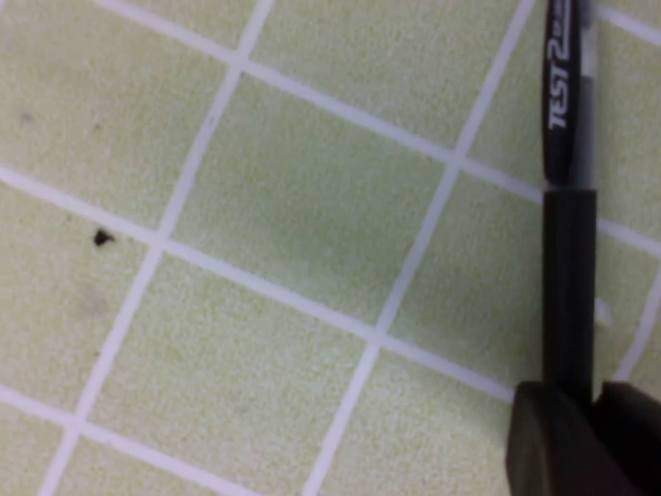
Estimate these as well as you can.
the pen at [566, 208] depth (from camera)	0.121 m
point [390, 57] range from camera	0.125 m
point [527, 119] depth from viewpoint	0.125 m
point [268, 377] distance from the pen at [566, 208]	0.066 m
point [268, 377] camera depth	0.123 m
depth at point [289, 229]	0.123 m
lens-to-point [501, 23] distance	0.125 m
